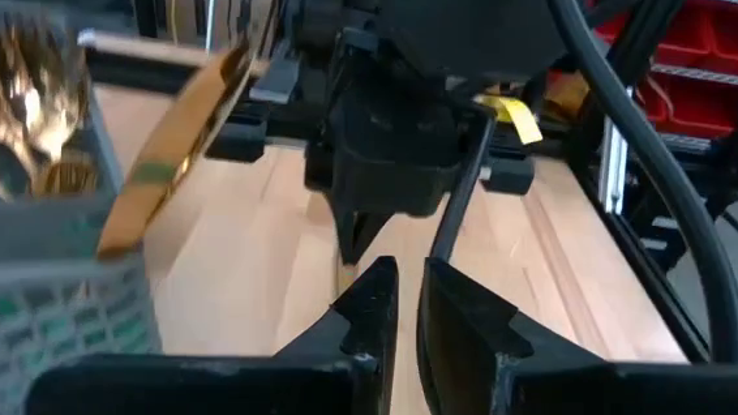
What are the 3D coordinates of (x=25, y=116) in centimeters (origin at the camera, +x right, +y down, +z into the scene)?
(-19.1, -5.0, 22.6)

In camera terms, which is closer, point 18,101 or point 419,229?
point 18,101

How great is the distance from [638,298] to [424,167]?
1.088ft

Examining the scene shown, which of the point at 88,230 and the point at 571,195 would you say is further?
the point at 571,195

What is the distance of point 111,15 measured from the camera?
2.590m

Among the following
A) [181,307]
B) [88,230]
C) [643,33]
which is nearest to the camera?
[88,230]

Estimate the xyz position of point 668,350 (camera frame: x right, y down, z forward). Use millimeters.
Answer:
(242, 116, 346)

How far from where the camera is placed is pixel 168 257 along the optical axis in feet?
1.089

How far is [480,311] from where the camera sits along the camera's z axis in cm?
7.4

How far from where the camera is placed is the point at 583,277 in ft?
1.303

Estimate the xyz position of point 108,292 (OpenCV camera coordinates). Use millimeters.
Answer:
(-102, 33, 161)

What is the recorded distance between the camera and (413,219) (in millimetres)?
422

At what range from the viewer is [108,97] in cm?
51.0

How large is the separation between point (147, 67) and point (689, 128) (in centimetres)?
199.5

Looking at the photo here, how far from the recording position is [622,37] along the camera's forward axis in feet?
1.548

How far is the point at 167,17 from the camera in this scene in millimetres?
2194

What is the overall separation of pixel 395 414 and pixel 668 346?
24.4 centimetres

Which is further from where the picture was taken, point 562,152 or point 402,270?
point 562,152

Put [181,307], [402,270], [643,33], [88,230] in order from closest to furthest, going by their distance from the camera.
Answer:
1. [88,230]
2. [181,307]
3. [402,270]
4. [643,33]

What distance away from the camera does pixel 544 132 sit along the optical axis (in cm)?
58.7

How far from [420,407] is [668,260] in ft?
1.805

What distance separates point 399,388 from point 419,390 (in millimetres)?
13

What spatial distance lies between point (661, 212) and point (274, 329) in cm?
55.6
